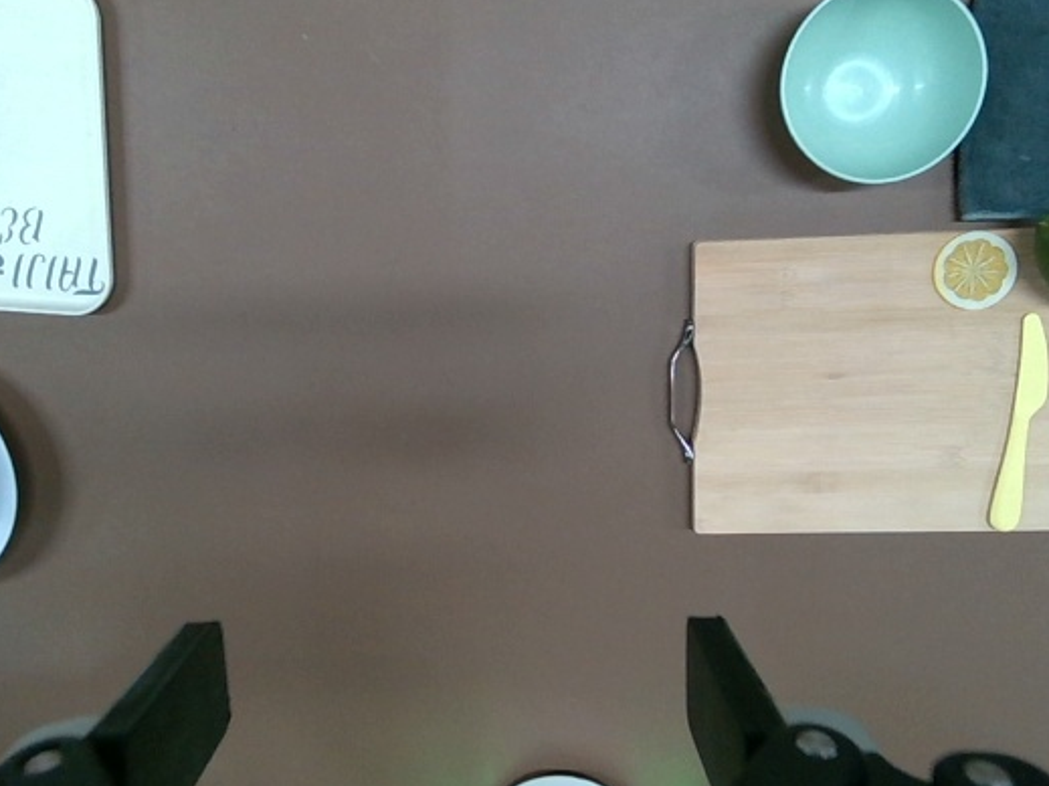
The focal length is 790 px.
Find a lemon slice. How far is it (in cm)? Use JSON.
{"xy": [975, 271], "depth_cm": 57.5}
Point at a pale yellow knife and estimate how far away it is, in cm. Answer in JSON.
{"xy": [1033, 364], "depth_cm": 58.7}
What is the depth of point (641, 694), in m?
0.678
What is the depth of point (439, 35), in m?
0.584
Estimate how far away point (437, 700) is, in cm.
69.6
